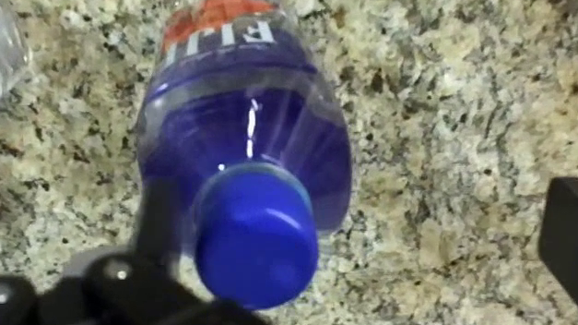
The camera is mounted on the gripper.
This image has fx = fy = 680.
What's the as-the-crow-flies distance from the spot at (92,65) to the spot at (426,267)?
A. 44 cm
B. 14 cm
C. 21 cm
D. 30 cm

C

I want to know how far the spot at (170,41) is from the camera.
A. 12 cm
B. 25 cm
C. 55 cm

B

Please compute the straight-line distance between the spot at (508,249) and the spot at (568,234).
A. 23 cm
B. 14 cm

A

